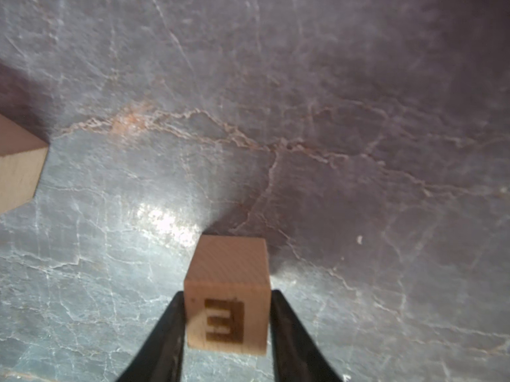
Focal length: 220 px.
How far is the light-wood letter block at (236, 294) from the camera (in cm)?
7.9
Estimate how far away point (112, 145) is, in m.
0.10
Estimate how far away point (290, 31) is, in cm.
7.7
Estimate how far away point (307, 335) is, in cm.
6.9
